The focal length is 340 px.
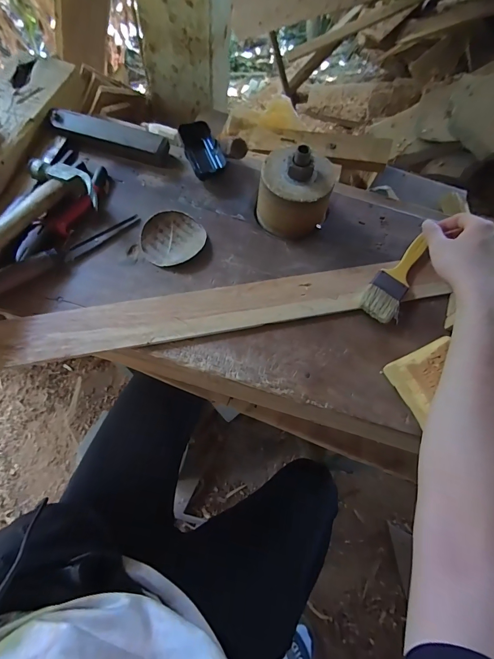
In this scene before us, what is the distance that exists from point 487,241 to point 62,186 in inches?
21.56

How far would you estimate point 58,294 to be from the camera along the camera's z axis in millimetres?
439

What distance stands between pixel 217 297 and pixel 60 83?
458 millimetres

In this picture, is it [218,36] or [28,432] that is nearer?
[218,36]

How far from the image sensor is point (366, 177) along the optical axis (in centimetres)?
64.9

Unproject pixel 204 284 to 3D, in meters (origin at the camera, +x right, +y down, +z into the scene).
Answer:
(-0.058, -0.061, 0.459)

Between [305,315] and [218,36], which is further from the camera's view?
[218,36]

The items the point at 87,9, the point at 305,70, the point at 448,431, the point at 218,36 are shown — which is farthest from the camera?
the point at 305,70

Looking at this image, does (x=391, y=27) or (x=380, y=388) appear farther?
(x=391, y=27)

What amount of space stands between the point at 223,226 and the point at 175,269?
0.100m

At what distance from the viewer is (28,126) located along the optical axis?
1.651 ft

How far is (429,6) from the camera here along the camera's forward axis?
167.9 centimetres

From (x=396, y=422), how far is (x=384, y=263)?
0.729 feet

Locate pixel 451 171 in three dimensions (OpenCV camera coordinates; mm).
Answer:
(863, -668, 1420)

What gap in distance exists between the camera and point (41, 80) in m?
0.544

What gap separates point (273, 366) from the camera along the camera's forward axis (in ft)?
1.384

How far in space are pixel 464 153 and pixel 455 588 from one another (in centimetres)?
160.1

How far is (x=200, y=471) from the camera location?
1052 millimetres

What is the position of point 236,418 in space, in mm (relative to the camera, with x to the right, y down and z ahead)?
(-33, 293, 1108)

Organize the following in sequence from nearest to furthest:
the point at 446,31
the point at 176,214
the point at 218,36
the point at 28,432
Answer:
the point at 176,214 < the point at 218,36 < the point at 28,432 < the point at 446,31

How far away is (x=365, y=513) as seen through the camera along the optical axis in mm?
1026

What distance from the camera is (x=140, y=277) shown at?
1.511 feet

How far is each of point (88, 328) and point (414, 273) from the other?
443 millimetres
